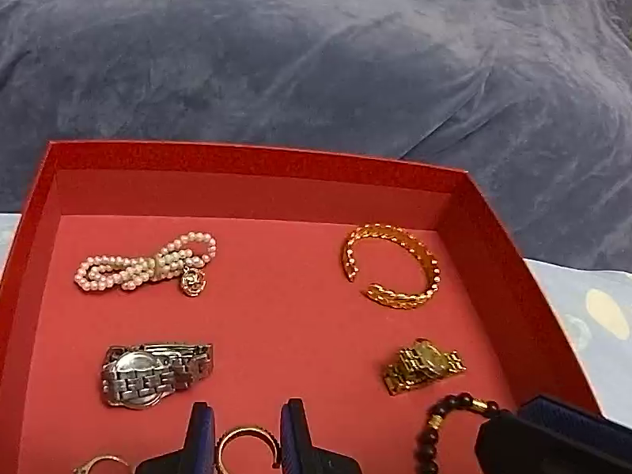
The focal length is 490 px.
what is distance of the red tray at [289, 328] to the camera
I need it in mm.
237 millimeters
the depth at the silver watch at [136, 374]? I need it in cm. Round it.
19 centimeters
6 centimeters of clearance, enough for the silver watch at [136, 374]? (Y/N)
Y
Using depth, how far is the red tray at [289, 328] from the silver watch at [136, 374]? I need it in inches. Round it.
3 inches
